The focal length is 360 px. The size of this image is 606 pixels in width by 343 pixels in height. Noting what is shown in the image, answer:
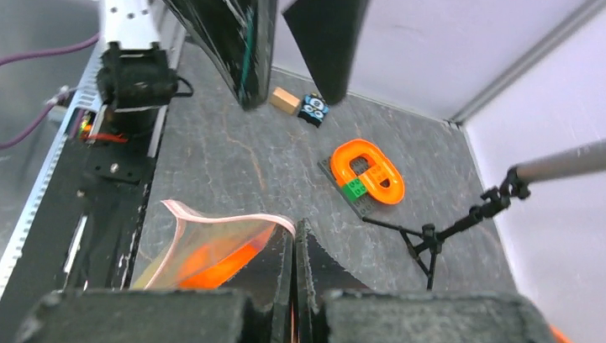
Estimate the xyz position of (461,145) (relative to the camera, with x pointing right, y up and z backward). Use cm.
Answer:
(39.2, 6.5, -90.1)

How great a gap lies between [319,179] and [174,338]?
61.8cm

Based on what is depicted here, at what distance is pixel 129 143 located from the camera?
0.519m

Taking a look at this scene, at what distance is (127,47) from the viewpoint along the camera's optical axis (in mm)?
420

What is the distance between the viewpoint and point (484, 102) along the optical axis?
3.035 ft

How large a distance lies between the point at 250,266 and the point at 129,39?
0.417 meters

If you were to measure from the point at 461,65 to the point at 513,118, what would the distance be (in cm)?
17.1

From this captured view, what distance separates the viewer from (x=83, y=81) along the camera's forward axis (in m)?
0.550

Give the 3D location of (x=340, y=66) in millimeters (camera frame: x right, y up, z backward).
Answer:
(24, 67, -236)

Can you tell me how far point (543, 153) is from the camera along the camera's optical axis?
0.760 metres

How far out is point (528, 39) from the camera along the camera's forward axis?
80.2cm

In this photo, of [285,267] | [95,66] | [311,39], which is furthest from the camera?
[95,66]

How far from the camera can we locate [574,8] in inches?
29.22

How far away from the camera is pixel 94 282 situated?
0.416 metres

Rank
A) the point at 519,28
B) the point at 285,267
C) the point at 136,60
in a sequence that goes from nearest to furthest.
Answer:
the point at 285,267 < the point at 136,60 < the point at 519,28

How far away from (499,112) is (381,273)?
55.2 centimetres

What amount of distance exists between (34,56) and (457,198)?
0.805 m

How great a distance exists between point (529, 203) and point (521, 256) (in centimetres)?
11.3

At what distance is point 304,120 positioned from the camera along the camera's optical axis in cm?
70.9

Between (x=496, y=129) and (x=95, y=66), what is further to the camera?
(x=496, y=129)

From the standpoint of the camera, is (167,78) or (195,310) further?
(167,78)

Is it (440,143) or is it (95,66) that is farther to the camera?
(440,143)

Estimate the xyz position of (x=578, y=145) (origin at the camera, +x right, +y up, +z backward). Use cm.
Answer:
(53.0, 5.0, -70.0)
